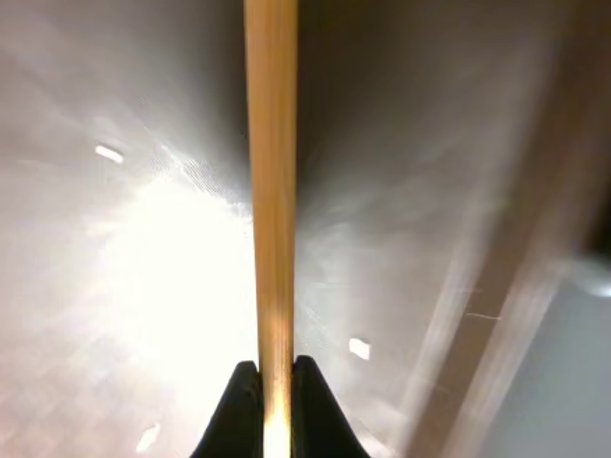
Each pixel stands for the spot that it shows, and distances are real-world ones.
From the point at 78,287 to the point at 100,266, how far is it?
0.034ft

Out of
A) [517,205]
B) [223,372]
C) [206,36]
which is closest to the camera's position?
[206,36]

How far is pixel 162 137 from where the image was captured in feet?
0.36

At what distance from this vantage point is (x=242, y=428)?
0.07 meters

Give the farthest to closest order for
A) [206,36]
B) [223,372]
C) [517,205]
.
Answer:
[223,372] → [517,205] → [206,36]

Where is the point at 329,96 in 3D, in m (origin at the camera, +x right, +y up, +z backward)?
(0.006, 0.032, -0.109)

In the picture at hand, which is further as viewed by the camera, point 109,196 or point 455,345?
point 455,345

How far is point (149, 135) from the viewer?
110mm

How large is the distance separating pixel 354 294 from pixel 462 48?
0.231 ft

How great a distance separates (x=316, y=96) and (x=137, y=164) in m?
0.05

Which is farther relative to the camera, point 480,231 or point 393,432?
point 393,432

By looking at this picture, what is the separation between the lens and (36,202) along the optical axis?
0.12m

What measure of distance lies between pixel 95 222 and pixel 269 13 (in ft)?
0.23

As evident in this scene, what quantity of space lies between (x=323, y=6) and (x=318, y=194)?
44 mm

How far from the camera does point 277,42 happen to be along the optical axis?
10.0cm

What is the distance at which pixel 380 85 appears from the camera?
0.11 m

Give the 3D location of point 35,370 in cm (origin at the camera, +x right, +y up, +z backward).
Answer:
(-8.7, -4.6, -14.0)

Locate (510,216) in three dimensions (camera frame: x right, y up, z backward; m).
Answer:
(0.054, 0.003, -0.123)

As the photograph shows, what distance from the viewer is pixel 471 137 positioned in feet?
0.38

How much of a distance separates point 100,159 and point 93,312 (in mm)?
49

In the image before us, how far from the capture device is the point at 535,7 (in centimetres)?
10.3

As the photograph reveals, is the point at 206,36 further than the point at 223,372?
No

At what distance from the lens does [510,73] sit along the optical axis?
109 mm
